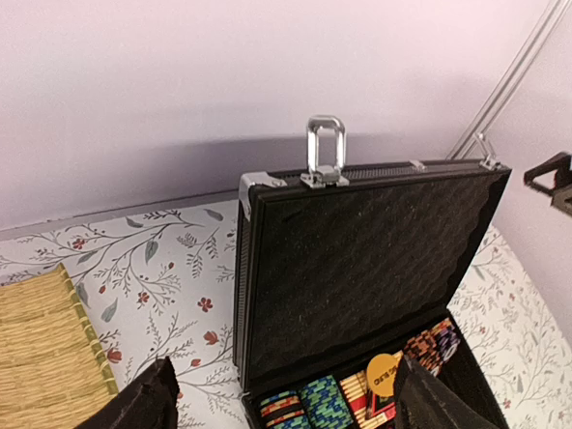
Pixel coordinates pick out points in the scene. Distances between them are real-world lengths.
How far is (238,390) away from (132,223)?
0.238 meters

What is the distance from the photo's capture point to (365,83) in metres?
0.423

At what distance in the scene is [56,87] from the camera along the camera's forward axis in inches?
9.67

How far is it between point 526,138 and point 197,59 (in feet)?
2.119

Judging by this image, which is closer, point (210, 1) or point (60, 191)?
point (210, 1)

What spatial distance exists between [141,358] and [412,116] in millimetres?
542

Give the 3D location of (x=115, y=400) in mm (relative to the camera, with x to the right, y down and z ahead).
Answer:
(-42, 46, 65)

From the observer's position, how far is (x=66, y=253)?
33.3 centimetres

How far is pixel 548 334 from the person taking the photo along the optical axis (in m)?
0.460

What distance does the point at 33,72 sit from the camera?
221 mm

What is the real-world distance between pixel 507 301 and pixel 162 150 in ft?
1.974

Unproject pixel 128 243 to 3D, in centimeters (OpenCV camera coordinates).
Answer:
(-19.1, 3.6, 36.9)

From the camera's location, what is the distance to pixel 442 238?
314 millimetres

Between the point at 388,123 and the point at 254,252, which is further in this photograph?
the point at 388,123

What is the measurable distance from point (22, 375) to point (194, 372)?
0.185 meters

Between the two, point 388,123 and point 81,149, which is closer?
point 81,149

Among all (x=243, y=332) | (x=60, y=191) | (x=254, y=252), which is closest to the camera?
(x=254, y=252)

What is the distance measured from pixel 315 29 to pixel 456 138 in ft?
1.626

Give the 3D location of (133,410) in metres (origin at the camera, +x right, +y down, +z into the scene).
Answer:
(-0.037, 0.048, 0.064)

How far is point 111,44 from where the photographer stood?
0.799 feet

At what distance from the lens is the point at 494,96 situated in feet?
1.892

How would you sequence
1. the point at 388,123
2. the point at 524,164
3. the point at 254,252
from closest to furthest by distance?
the point at 254,252 < the point at 388,123 < the point at 524,164

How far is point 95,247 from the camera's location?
35.1 cm
